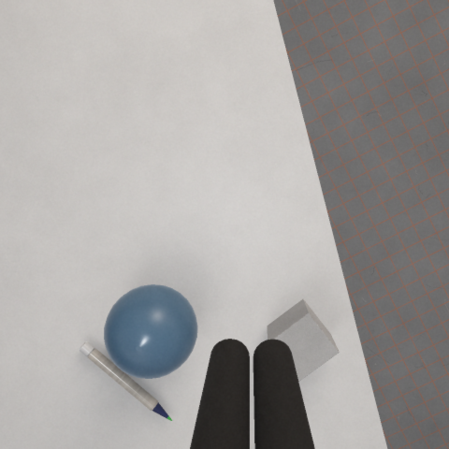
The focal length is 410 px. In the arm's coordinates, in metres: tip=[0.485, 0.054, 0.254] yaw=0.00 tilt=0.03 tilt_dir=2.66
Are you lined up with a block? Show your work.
Block: at (303, 338)
Going straight down, the gripper lands at: (257, 245)
Error right in the picture ≈ 0.035 m
Error up in the picture ≈ -0.061 m
Picture right, in the arm's axes = (cos(yaw), sin(yaw)) = (cos(0.00), sin(0.00)) = (1.000, 0.000)
Picture up, in the arm's axes = (-sin(yaw), cos(yaw)) = (0.000, 1.000)
Move = error right × picture right + error up × picture up = 0.035 × (1.000, 0.000) + (-0.061) × (0.000, 1.000) = (0.035, -0.061) m
New position = tip + move = (0.485, 0.054) + (0.035, -0.061) = (0.520, -0.007) m
Length of the move = √(0.035² + (-0.061)²) = 0.070 m
Lined up (within 0.02 m)? 0.070 ≥ 0.02, so no
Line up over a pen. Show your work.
Pen: at (123, 379)
Going straight down, the gripper lands at: (257, 245)
Error right in the picture ≈ -0.107 m
Error up in the picture ≈ -0.109 m
Picture right, in the arm's axes = (cos(yaw), sin(yaw)) = (cos(0.00), sin(0.00)) = (1.000, 0.000)
Picture up, in the arm's axes = (-sin(yaw), cos(yaw)) = (0.000, 1.000)
Move = error right × picture right + error up × picture up = -0.107 × (1.000, 0.000) + (-0.109) × (0.000, 1.000) = (-0.107, -0.109) m
New position = tip + move = (0.485, 0.054) + (-0.107, -0.109) = (0.378, -0.055) m
Length of the move = √((-0.107)² + (-0.109)²) = 0.153 m
Lined up to begin with (within 0.02 m)? 0.153 ≥ 0.02, so no
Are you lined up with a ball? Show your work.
Ball: at (151, 331)
Going straight down, the gripper lands at: (257, 245)
Error right in the picture ≈ -0.068 m
Error up in the picture ≈ -0.048 m
Picture right, in the arm's axes = (cos(yaw), sin(yaw)) = (cos(0.00), sin(0.00)) = (1.000, 0.000)
Picture up, in the arm's axes = (-sin(yaw), cos(yaw)) = (0.000, 1.000)
Move = error right × picture right + error up × picture up = -0.068 × (1.000, 0.000) + (-0.048) × (0.000, 1.000) = (-0.068, -0.048) m
New position = tip + move = (0.485, 0.054) + (-0.068, -0.048) = (0.417, 0.006) m
Length of the move = √((-0.068)² + (-0.048)²) = 0.083 m
Lined up (within 0.02 m)? 0.083 ≥ 0.02, so no
